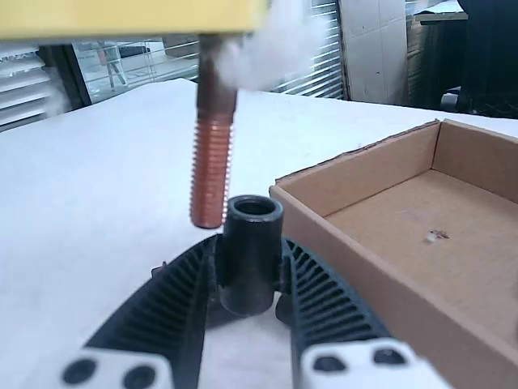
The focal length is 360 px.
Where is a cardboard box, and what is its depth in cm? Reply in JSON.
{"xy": [380, 182], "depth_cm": 27.0}
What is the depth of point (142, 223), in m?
0.285
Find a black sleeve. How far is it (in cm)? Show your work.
Position in the image: (252, 248)
Endpoints: (246, 316), (249, 195)
Size in pixels = √((249 − 246)² + (316 − 195)²) = 121 px
Actual size ≈ 4.1 cm
Depth = focal length × actual size ÷ size in pixels = 360 × 4.1 ÷ 121 = 12.2 cm
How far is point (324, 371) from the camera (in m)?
0.075
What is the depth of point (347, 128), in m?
0.426
